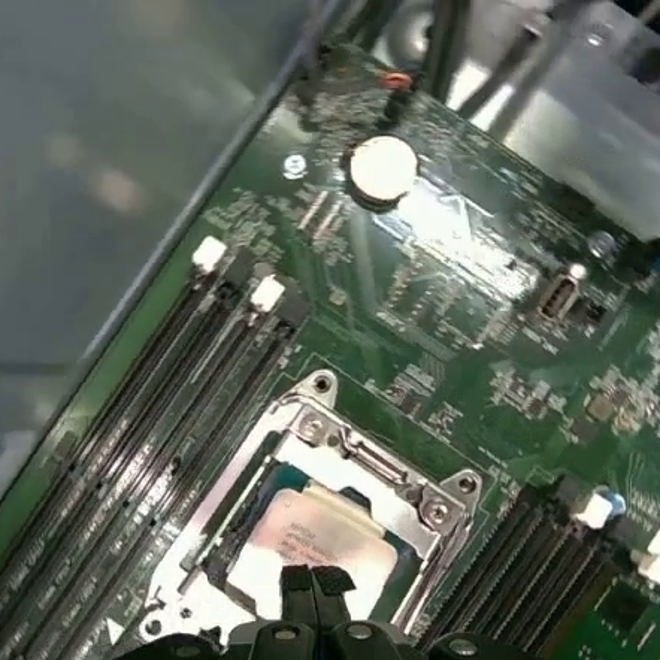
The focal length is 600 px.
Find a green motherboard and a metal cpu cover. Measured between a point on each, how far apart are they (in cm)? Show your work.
Green motherboard: pixel (615, 391), depth ≈ 18.7 cm
Metal cpu cover: pixel (311, 493), depth ≈ 18.1 cm
Gap in the image plane ≈ 10.2 cm
Depth gap = 18.7 - 18.1 = 0.6 cm
Distance = sqrt(gap in the image plane^2 + depth gap^2) = sqrt(10.2^2 + 0.6^2) = 10.2 cm
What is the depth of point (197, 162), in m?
0.167
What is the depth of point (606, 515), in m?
0.170
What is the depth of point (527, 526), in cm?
18.3
